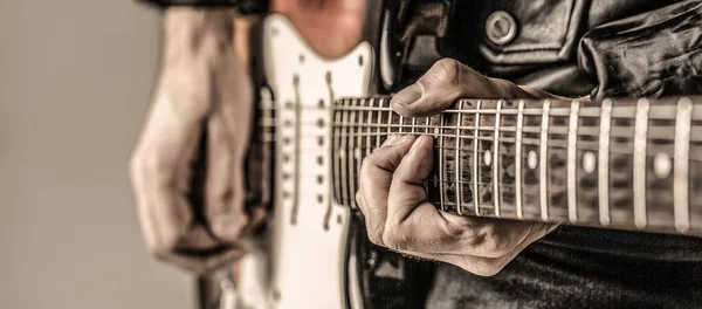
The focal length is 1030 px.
Along whichever side is longest, how long is the fret wire at (682, 165)? A rough figure will do. Use a full sentence. In real life, the fret wire at (682, 165) is about 5 cm long.
